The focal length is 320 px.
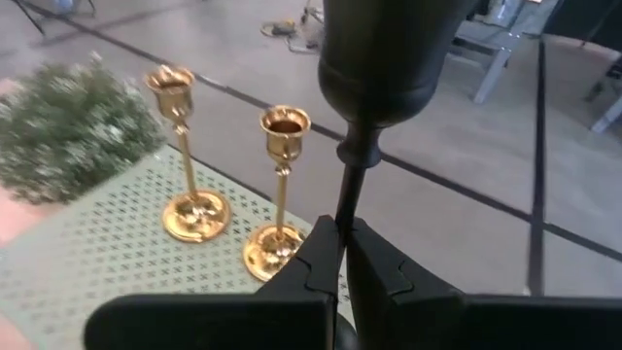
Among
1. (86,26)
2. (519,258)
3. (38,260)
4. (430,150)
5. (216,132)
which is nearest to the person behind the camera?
(38,260)

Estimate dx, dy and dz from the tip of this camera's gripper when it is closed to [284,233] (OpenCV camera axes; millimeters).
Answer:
(-36, 36, 193)

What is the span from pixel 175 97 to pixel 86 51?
2.710 metres

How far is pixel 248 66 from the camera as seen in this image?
2411mm

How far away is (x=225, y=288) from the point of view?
274 millimetres

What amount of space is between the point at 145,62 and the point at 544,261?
2718 millimetres

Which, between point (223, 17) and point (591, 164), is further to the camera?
point (223, 17)

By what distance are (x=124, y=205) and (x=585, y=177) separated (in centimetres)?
254.7

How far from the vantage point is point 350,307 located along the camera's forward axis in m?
0.273

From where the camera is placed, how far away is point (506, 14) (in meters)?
2.243

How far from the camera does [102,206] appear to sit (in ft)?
1.056

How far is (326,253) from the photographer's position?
0.252ft

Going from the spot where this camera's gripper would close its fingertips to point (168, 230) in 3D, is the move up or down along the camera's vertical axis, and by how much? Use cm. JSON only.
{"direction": "down", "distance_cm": 3.4}

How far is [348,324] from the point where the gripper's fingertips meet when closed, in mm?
185

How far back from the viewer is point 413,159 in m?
1.867

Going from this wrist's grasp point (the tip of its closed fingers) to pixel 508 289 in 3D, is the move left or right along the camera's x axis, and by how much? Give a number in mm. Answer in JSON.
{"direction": "right", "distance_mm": 830}

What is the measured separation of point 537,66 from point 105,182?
3951 millimetres

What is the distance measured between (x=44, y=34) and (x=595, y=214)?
386.8 cm

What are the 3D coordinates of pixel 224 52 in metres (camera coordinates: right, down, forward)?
(-0.694, -1.005, 2.524)

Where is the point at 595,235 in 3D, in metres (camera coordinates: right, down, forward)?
(1.480, 0.306, 1.629)

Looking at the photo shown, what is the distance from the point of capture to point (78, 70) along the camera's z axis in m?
0.363

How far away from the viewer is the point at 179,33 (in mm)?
2652

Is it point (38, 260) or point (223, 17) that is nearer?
point (38, 260)

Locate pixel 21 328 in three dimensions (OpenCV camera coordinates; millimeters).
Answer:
(-217, 113, 235)

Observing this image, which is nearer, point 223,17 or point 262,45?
point 262,45

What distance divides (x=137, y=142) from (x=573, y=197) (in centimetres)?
226.8

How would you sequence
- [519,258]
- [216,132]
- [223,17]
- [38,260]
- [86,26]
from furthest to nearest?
[223,17], [86,26], [216,132], [519,258], [38,260]
